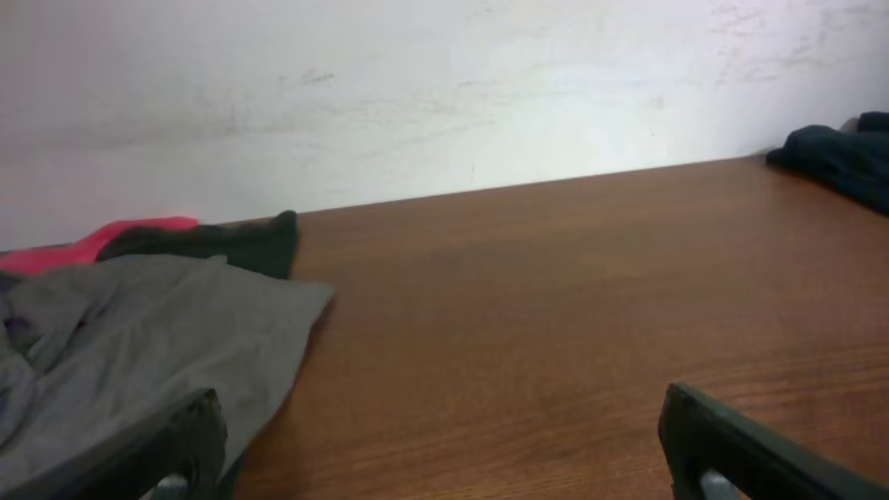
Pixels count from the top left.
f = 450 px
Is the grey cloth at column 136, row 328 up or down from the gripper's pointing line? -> down
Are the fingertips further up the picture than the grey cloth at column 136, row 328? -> no
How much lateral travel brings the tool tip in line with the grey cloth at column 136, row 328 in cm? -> 23.1 to the left
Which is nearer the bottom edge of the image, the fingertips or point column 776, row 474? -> point column 776, row 474
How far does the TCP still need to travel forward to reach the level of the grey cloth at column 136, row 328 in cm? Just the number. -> 20.3
